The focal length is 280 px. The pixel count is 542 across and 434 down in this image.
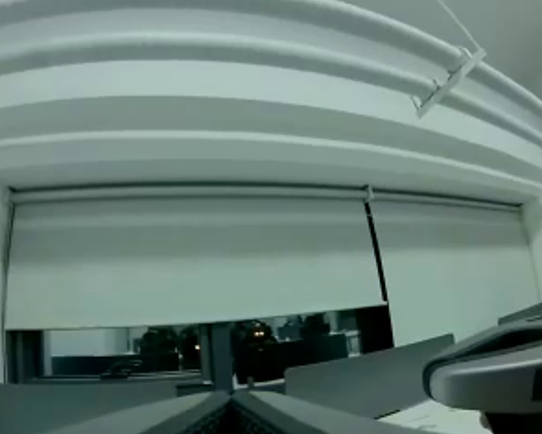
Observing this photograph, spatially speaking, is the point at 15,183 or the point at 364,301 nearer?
the point at 15,183

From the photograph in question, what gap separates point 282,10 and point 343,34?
229 millimetres

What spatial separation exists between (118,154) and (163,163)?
17.3 centimetres

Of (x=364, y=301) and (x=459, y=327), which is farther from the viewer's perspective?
(x=459, y=327)

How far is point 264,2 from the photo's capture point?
733 millimetres

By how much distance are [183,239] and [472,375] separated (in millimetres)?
1110

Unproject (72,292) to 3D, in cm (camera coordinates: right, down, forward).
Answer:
(-78.2, 28.3, 90.2)

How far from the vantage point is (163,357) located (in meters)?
1.077

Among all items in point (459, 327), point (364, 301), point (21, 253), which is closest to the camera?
point (21, 253)

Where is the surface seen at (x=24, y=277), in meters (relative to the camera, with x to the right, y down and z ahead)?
(-0.999, 0.219, 0.853)

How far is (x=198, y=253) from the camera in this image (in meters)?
1.120

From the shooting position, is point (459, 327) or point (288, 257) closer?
point (288, 257)

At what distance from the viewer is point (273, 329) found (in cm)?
132.3

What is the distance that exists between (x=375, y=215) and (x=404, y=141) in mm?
413

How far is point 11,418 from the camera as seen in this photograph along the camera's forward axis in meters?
0.461

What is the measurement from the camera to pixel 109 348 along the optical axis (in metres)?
1.086

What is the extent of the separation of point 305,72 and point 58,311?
1.379 m

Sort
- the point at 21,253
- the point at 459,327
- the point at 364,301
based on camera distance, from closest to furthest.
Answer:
the point at 21,253, the point at 364,301, the point at 459,327

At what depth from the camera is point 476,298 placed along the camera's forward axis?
153.7 cm

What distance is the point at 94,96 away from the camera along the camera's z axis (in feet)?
2.905

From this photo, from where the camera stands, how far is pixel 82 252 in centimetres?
97.1

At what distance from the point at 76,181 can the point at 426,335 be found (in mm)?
1849

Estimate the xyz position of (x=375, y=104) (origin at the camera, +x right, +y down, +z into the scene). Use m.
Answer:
(0.479, -0.518, 1.247)
